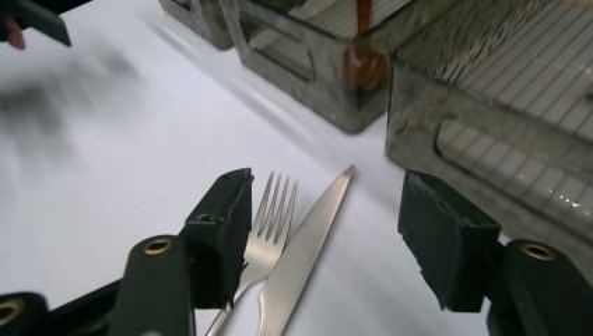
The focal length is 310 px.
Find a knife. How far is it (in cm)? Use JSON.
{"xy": [284, 283], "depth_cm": 16.6}
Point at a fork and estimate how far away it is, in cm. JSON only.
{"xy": [266, 241], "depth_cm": 18.2}
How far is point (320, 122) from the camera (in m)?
0.23
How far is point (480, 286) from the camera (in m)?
0.07
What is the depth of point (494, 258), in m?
0.07
